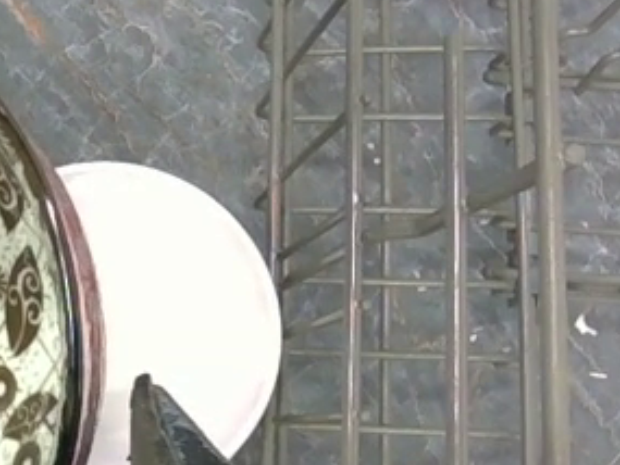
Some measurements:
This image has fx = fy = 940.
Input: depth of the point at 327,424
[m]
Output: Somewhere near 0.40 m.
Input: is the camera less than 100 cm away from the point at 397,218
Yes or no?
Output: yes
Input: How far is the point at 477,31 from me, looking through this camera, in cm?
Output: Depth: 48 cm.
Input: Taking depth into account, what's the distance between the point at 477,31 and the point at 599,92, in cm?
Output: About 6 cm, straight-line.
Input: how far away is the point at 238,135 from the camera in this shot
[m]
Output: Somewhere near 0.43 m.
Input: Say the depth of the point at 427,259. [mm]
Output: I'd estimate 447 mm.
